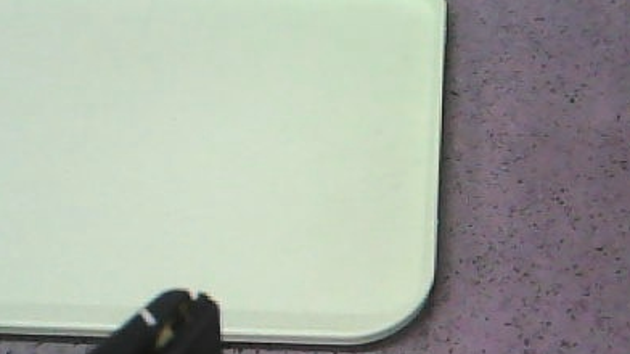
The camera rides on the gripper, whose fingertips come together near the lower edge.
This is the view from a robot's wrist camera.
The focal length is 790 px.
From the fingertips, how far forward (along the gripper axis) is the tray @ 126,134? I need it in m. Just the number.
0.279
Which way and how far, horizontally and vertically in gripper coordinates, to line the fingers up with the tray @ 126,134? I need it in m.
left 0.153; down 0.077
